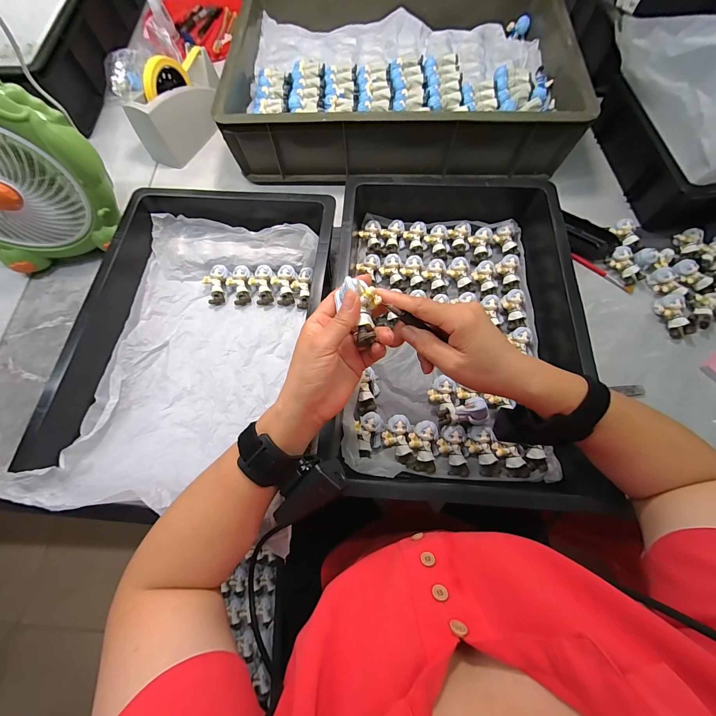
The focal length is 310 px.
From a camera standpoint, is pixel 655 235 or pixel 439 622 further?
pixel 655 235

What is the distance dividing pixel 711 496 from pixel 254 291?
1.748 feet

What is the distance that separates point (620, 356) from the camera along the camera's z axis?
1.379ft

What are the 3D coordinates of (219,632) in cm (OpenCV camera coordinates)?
(-10.4, 20.7, 23.3)

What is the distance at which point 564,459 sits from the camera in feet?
1.203

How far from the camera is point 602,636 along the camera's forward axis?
181 mm

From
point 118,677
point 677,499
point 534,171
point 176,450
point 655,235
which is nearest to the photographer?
point 118,677

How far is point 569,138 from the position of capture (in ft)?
1.527

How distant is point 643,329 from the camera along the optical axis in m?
0.426

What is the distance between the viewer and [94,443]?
385 millimetres

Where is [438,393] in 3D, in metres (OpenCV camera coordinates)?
(0.107, 0.047, 0.410)

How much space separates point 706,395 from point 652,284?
0.521 feet

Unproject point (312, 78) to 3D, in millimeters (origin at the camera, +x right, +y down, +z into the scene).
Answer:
(-80, -485, 537)

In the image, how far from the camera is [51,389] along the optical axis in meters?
0.350

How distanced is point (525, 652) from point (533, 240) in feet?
1.590

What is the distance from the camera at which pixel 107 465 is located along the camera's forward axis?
1.243 feet

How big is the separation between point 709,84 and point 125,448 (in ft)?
2.852

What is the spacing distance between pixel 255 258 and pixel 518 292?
0.389 m

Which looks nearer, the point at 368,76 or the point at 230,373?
the point at 230,373

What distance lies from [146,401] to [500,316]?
51.1 cm

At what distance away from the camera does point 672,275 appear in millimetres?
419

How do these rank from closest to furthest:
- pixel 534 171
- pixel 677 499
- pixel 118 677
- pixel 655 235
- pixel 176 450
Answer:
pixel 118 677 < pixel 677 499 < pixel 176 450 < pixel 655 235 < pixel 534 171

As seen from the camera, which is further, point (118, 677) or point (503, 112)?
point (503, 112)
